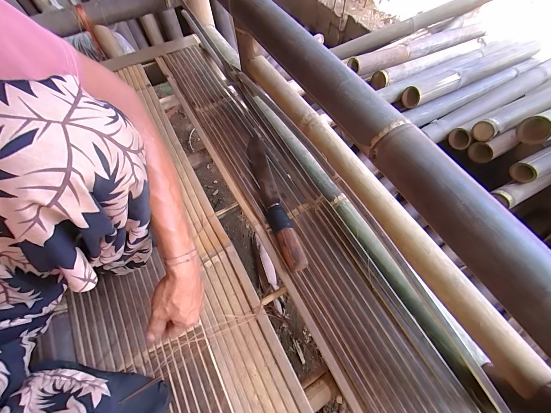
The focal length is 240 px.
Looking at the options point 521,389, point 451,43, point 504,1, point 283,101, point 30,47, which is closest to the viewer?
point 30,47

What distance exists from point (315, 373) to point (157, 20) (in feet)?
4.472

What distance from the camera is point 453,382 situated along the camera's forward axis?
0.394 metres

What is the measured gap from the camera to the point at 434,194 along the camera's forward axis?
27.8cm

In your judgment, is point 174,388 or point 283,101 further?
point 283,101

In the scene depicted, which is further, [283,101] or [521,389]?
[283,101]

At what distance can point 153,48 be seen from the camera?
998mm

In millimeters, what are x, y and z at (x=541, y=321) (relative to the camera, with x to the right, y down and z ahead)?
(255, 110, 234)

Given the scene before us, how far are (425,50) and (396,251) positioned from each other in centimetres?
85.5

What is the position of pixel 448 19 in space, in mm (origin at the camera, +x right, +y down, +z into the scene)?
(688, -743, 972)

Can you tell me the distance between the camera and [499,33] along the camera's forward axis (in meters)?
1.017

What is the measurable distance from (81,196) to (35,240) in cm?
4.8

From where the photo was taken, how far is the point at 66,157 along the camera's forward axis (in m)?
0.155

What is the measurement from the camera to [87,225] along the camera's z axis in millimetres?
183

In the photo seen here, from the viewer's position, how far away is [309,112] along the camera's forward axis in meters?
0.509

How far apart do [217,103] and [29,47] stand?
0.513 m

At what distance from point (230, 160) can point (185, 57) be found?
1.547 ft

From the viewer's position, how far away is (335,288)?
0.456m

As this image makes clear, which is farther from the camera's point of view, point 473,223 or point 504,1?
point 504,1

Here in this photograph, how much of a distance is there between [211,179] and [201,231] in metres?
0.513

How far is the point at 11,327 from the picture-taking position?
0.309 m

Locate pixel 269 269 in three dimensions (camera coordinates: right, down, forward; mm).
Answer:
(-20, 208, 811)

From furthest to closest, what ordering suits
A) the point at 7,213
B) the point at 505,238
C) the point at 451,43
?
the point at 451,43 > the point at 505,238 > the point at 7,213
